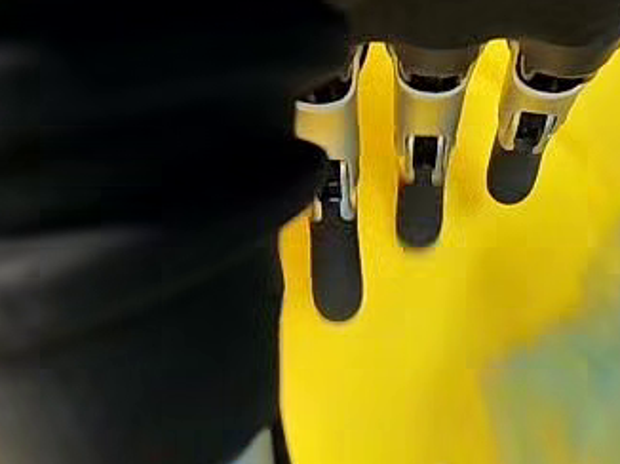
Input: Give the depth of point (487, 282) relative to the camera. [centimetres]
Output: The camera sees point (487, 282) at a depth of 18.5 cm.
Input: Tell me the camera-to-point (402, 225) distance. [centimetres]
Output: From the viewpoint of this photo, point (402, 225) is 17.1 cm away.
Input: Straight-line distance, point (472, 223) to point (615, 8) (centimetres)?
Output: A straight line from point (472, 223) to point (615, 8) would be 11.5 cm long.
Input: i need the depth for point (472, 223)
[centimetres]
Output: Seen from the camera, point (472, 223) lies at a depth of 18.4 cm.
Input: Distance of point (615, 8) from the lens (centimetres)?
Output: From the viewpoint of this photo, point (615, 8) is 7.3 cm away.
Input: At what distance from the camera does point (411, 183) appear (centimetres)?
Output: The range from the camera to point (411, 183) is 15.8 cm.
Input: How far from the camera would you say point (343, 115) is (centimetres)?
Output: Point (343, 115) lies at roughly 13.2 cm from the camera.
